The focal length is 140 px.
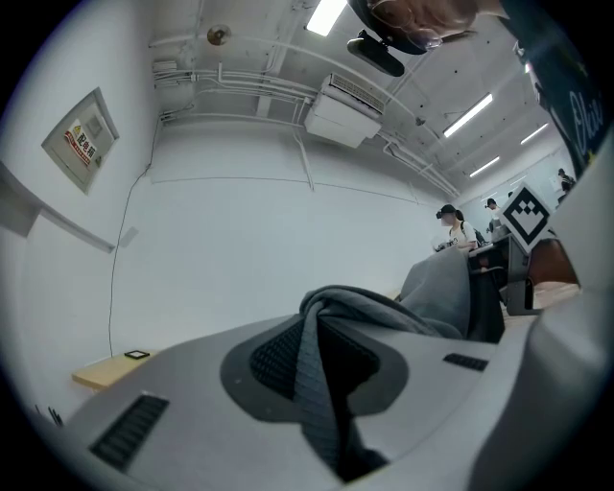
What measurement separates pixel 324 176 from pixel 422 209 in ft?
8.361

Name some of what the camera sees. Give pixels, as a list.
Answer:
- garment [321,384]

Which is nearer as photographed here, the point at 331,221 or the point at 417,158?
the point at 331,221

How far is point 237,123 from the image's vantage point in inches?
55.09

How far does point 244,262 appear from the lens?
1.067m

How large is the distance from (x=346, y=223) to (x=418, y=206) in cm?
229.6

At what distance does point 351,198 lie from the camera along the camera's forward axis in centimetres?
177.4

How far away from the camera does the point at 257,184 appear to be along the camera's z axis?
1.322 m

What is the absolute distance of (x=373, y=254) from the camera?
63.95 inches

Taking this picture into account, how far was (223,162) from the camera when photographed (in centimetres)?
124.3

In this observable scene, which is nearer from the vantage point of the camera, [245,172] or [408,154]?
[245,172]

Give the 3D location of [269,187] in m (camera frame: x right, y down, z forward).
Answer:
(-0.392, -0.560, 1.361)

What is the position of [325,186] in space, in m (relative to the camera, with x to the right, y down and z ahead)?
(0.206, -0.685, 1.660)

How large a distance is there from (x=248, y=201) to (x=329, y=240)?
0.854 m

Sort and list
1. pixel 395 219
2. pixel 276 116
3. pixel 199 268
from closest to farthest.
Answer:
1. pixel 199 268
2. pixel 276 116
3. pixel 395 219

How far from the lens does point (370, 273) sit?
152.5cm

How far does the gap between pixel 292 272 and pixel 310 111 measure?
201.0cm

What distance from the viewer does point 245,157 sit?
135.9cm
